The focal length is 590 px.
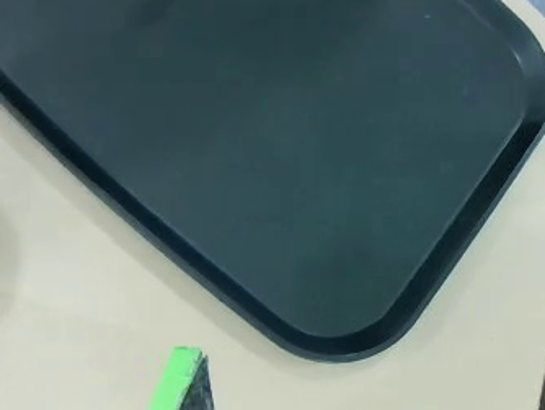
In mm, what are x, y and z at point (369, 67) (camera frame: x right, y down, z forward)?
(59, -85, 356)

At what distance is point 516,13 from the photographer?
0.38 metres

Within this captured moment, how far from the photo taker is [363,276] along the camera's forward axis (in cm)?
34.0

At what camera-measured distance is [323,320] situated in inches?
13.15

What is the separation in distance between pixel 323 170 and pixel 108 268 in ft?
0.45

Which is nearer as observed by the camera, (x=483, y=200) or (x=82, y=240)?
(x=82, y=240)

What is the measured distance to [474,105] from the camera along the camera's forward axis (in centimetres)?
36.4

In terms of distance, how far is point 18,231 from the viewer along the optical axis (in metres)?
0.32

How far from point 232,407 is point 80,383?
0.09 m

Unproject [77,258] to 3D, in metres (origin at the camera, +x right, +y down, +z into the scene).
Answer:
(-0.111, 0.030, 0.322)

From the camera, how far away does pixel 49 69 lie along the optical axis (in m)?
0.33

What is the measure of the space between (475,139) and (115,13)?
0.24 m

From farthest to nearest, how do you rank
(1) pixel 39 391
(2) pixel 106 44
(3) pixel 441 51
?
1. (3) pixel 441 51
2. (2) pixel 106 44
3. (1) pixel 39 391

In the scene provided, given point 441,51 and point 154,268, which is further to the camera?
point 441,51

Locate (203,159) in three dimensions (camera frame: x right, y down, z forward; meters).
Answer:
(-0.040, -0.026, 0.335)

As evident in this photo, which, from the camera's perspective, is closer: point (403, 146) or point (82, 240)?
point (82, 240)

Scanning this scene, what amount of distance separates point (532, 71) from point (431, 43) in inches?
2.98

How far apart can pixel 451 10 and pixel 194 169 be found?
20.0 cm

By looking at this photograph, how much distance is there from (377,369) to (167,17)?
246 mm

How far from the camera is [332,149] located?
34.7cm

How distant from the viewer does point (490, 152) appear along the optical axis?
36.2cm

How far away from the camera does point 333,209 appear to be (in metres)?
0.34

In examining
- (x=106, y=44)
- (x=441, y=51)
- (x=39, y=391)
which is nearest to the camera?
(x=39, y=391)
